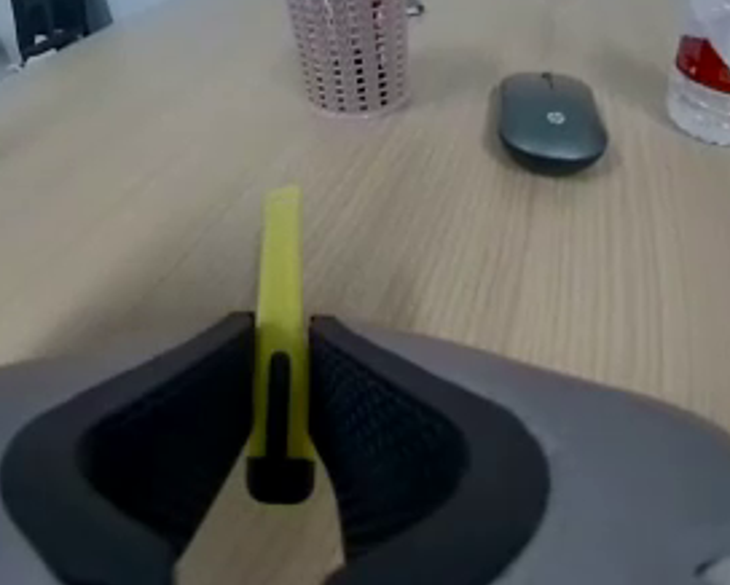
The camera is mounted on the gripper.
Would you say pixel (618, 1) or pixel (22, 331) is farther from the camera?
Pixel (618, 1)

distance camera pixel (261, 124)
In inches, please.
10.3 inches

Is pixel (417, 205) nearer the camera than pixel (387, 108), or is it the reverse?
Pixel (417, 205)

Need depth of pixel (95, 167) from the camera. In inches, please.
9.7 inches

